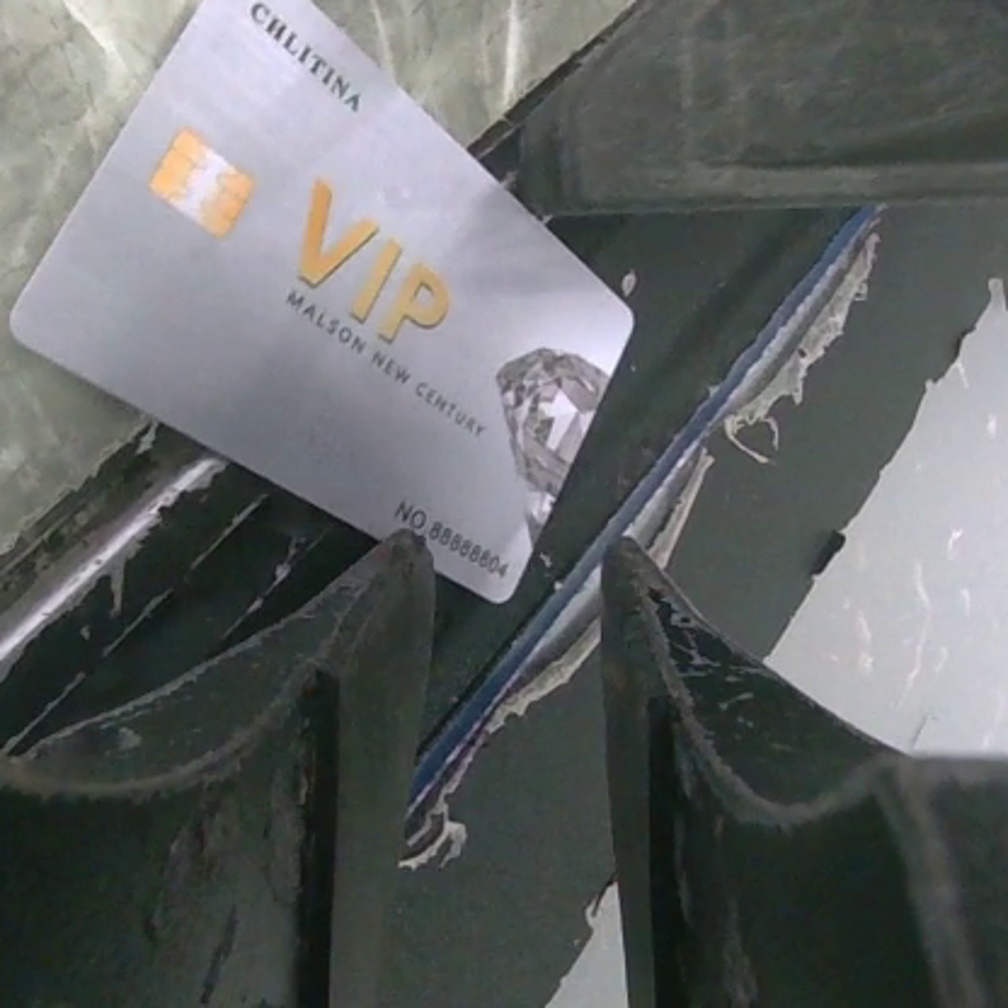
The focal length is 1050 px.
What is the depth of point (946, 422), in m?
0.258
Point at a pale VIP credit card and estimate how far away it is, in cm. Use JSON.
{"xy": [301, 287], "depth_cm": 13.5}
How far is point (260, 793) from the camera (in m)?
0.069
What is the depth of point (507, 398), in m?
0.161
